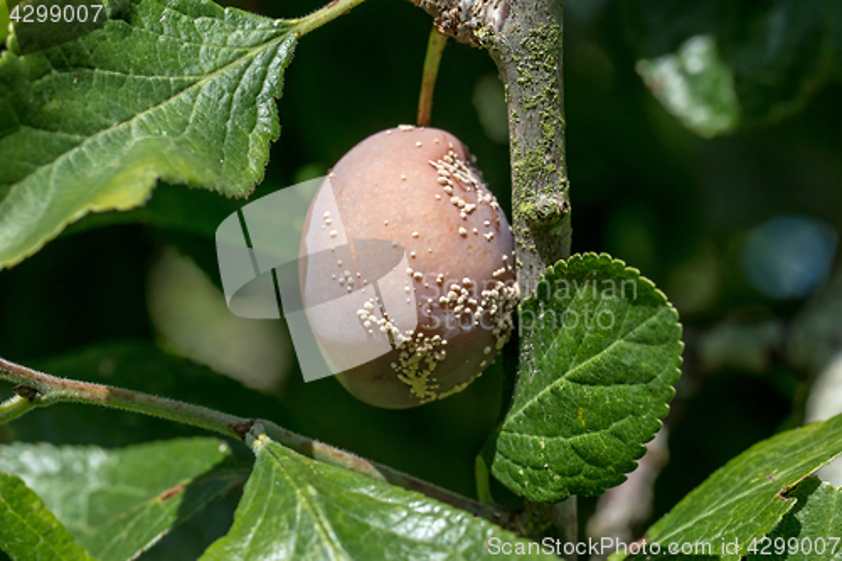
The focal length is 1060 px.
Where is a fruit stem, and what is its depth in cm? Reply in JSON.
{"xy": [430, 74], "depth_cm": 17.7}
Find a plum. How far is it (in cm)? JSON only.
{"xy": [411, 280], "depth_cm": 16.3}
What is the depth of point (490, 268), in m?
0.166
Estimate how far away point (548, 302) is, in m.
0.161
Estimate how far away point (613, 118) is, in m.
0.258
